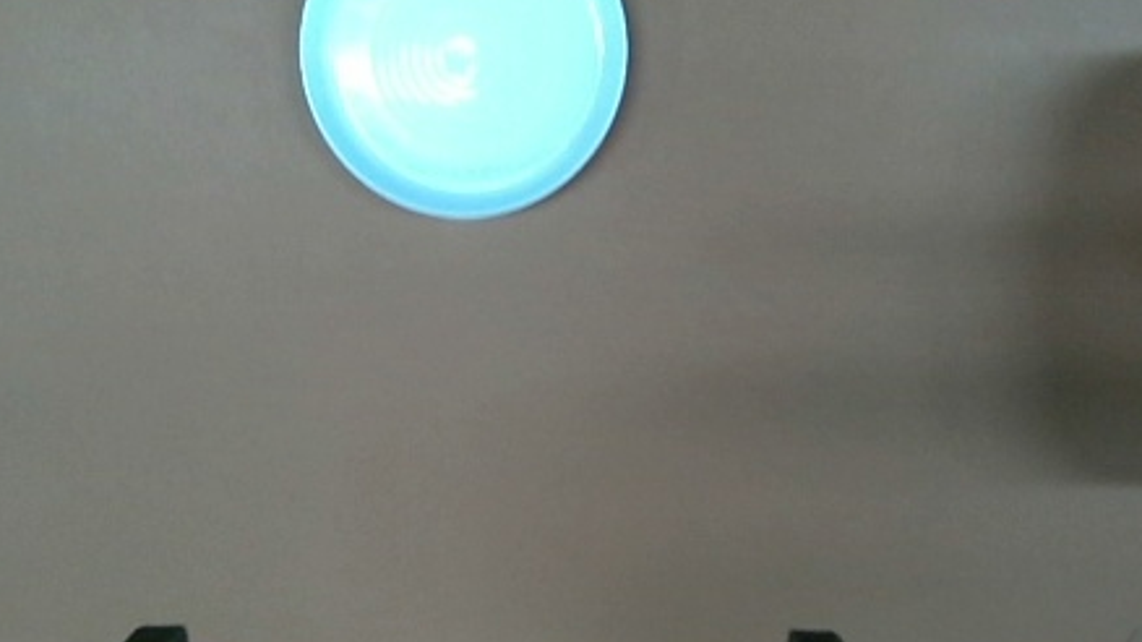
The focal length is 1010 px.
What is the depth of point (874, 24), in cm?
57.4
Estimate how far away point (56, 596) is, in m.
0.647
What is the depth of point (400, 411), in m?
0.620
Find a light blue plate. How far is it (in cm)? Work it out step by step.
Location: (465, 35)
Edges: (301, 49), (627, 49)
Apparent size = 627 − 301 = 326 px
Real size ≈ 18.4 cm
Distance from the camera = focal length × real size ÷ apparent size = 1010 × 18.4 ÷ 326 = 57.0 cm
